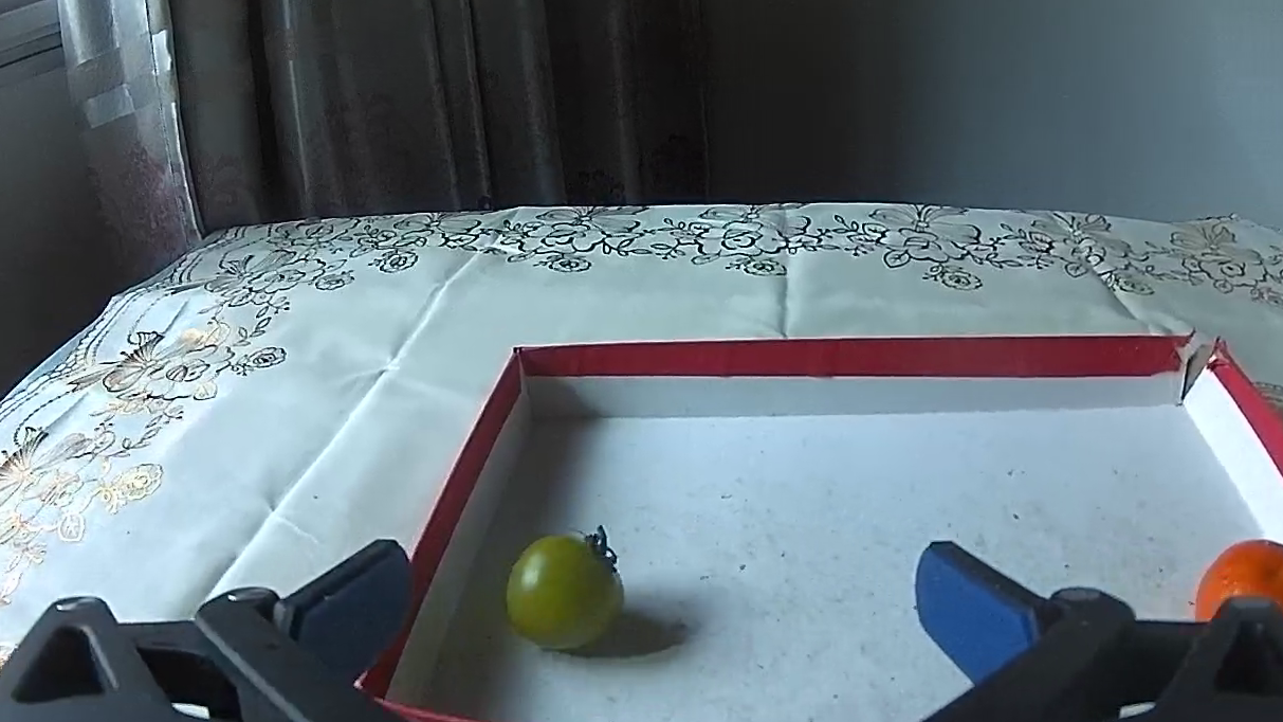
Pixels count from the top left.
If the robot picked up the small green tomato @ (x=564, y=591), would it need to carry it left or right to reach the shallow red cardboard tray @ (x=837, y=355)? right
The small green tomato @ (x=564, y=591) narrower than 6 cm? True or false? True.
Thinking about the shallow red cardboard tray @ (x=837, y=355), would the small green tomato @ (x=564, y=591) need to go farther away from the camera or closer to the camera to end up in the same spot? farther
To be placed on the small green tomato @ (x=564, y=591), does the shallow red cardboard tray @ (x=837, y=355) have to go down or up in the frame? down
